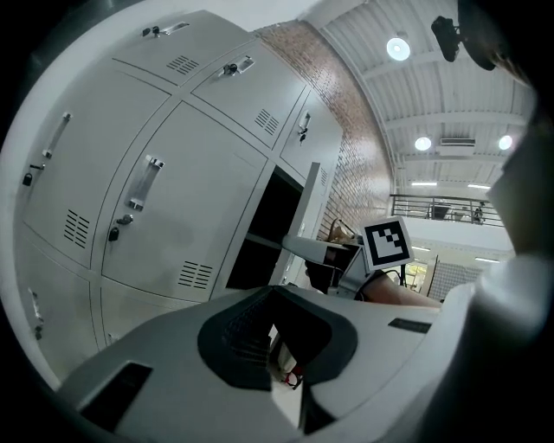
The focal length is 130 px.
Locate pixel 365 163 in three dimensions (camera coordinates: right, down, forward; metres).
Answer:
(1.580, -1.015, 1.926)

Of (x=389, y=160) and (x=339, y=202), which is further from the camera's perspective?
(x=389, y=160)

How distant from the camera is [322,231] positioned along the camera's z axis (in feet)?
4.077

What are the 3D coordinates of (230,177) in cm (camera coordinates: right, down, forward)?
(-10.4, -9.8, 28.2)

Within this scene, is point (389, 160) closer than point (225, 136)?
No

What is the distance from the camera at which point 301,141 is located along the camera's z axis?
14.69 inches

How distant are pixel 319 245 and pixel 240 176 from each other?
9.37 inches

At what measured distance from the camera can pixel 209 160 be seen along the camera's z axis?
9.82 inches

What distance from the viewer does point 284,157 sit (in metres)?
0.369

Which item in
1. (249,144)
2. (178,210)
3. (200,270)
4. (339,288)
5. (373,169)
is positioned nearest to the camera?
(339,288)

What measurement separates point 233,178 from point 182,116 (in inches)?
7.20

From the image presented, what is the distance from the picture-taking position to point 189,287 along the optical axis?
0.803ft

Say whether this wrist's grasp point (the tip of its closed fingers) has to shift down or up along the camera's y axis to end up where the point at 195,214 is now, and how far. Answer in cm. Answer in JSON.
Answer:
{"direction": "up", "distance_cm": 6.7}

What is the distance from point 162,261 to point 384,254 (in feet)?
1.227

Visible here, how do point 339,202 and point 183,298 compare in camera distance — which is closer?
point 183,298

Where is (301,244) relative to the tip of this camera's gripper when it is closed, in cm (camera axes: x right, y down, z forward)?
(2.6, -2.1, 6.1)

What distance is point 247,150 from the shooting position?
0.974 feet

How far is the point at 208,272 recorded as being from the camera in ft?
0.887

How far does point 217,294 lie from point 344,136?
6.451 ft

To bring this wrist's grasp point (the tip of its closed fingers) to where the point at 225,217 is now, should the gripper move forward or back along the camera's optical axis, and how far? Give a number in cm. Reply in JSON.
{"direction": "forward", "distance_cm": 17.6}

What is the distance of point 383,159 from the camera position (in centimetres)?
292.2

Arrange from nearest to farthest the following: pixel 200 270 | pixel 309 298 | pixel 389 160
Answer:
pixel 309 298 < pixel 200 270 < pixel 389 160

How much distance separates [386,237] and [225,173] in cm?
31.5

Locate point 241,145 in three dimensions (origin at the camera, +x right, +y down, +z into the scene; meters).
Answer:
(-0.085, -0.182, 0.286)

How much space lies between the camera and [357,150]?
1664 millimetres

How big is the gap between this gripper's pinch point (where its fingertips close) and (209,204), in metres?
0.231

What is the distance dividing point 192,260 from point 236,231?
0.120 meters
